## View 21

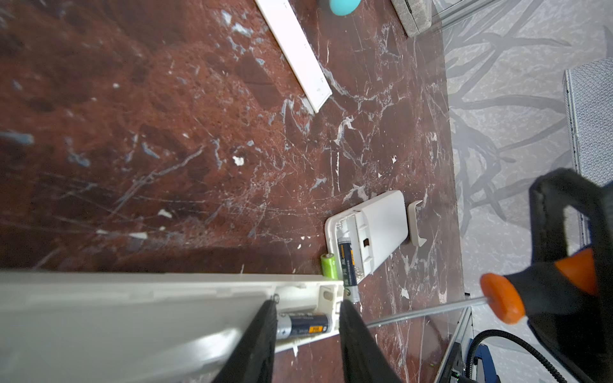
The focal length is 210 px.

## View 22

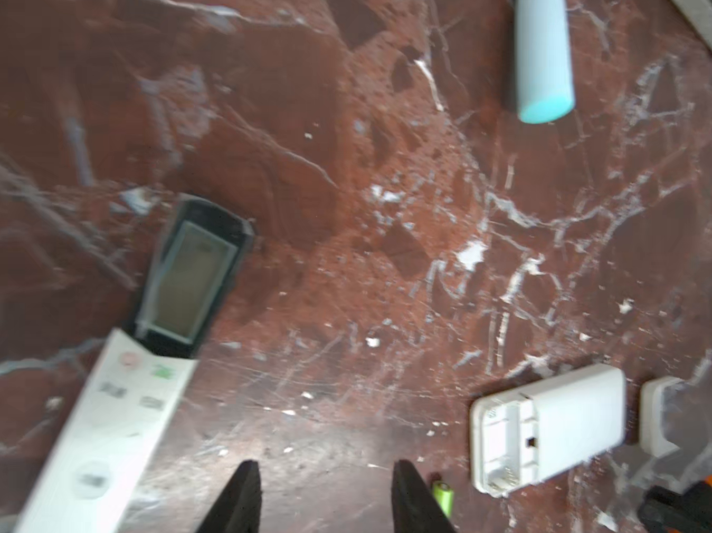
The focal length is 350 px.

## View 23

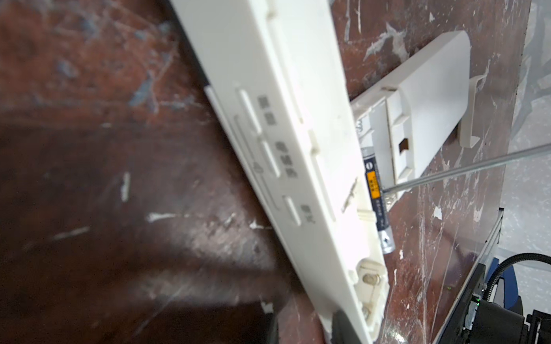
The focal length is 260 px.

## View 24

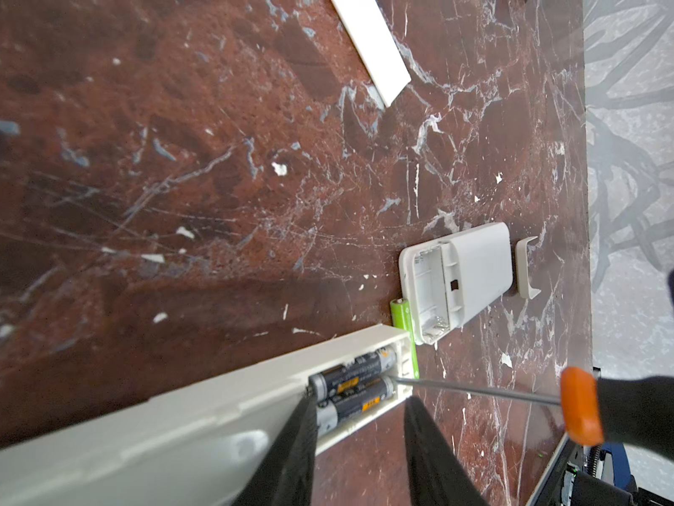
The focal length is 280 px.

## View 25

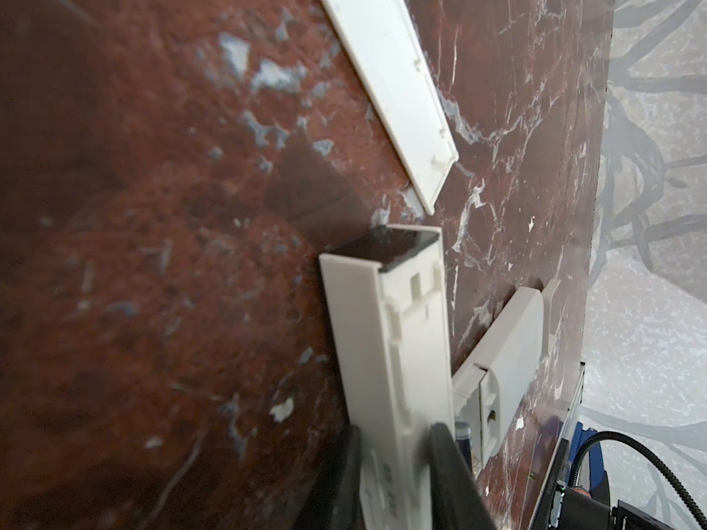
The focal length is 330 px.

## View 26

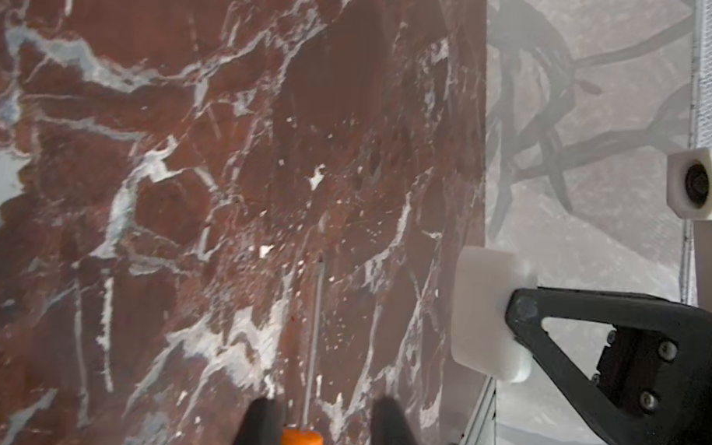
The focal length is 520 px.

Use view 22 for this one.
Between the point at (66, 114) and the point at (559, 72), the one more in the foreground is the point at (66, 114).
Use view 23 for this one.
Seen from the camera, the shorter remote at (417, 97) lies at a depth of 11.6 centimetres.
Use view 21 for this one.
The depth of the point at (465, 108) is 59.1 centimetres.
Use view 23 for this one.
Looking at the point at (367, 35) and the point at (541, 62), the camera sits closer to the point at (367, 35).
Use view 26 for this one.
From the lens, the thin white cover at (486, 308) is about 25.2 centimetres away.
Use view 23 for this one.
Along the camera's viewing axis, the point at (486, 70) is 26.3 centimetres out.
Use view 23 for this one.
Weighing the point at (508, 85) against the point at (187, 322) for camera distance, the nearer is the point at (187, 322).
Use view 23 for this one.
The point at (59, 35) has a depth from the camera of 5.1 centimetres.
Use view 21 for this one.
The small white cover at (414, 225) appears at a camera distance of 28.3 centimetres.
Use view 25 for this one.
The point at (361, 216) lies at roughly 9.6 centimetres from the camera.
